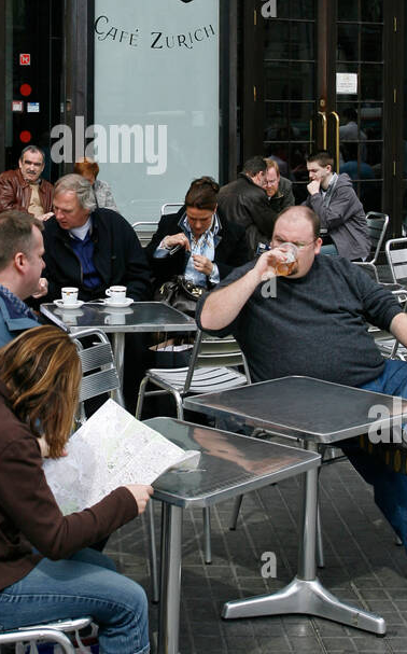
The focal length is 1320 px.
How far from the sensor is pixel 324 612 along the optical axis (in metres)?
5.21

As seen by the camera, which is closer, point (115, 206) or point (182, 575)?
point (182, 575)

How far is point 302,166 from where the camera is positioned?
13.9m

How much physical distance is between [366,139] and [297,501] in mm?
8341

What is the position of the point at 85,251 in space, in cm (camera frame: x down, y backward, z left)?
(-45, -792, 71)

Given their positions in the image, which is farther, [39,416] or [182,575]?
[182,575]

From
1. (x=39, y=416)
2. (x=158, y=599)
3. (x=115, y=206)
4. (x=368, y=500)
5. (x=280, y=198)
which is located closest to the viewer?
(x=39, y=416)

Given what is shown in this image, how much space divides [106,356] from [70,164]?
687 centimetres

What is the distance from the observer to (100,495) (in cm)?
398

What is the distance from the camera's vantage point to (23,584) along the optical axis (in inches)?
149

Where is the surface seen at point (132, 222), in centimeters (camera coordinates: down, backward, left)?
(-99, -1242, 67)

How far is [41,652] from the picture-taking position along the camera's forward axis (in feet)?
13.0

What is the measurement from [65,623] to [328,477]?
363cm

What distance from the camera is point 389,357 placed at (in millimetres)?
6697

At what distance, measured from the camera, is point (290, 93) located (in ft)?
45.0

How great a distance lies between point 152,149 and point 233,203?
162 inches

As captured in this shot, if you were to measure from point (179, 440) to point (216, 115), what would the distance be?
8.52 m

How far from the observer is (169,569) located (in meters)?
4.50

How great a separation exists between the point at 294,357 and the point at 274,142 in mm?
8191

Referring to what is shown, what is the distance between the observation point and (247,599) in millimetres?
5237

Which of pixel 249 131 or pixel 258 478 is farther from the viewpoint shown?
pixel 249 131

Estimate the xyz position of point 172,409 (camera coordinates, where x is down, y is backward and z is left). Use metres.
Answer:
(0.51, -8.22, 0.19)

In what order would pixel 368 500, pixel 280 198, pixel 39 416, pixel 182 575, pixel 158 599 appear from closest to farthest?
pixel 39 416 < pixel 158 599 < pixel 182 575 < pixel 368 500 < pixel 280 198
